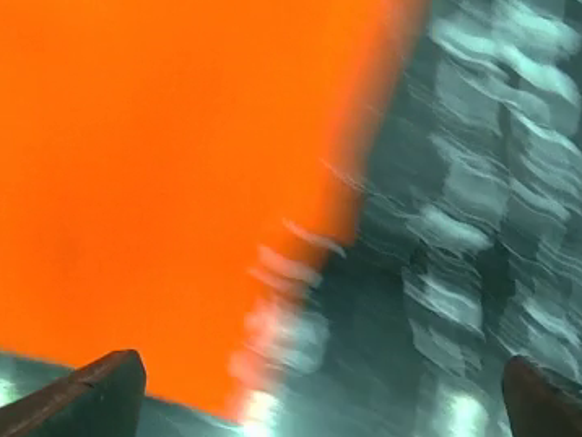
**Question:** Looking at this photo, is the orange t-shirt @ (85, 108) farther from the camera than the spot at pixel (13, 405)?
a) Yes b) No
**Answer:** a)

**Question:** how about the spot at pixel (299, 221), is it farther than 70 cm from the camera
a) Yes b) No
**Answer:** b)

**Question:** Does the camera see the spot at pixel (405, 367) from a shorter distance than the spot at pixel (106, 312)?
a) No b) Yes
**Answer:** a)

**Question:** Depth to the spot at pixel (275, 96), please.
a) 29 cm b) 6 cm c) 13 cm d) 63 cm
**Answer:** a)

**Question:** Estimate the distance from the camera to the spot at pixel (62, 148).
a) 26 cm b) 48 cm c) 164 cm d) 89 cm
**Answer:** a)

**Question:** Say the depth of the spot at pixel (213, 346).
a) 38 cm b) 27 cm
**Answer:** b)

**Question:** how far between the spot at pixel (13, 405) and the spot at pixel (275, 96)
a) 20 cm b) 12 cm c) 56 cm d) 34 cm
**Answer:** a)

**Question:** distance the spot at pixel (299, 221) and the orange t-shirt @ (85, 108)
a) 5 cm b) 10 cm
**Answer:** b)

